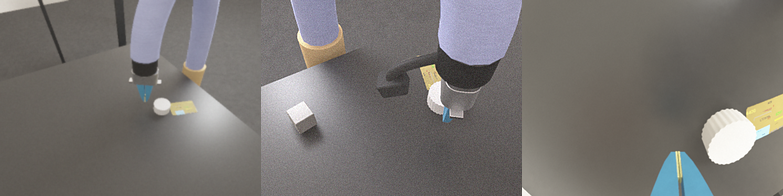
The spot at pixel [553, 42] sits 10.8 cm from the camera.
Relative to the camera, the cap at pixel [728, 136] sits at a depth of 9.9 cm.
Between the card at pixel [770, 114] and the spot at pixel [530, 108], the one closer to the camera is the card at pixel [770, 114].
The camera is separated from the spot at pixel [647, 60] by 11.0 cm.
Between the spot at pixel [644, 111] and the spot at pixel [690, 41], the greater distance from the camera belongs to the spot at pixel [644, 111].
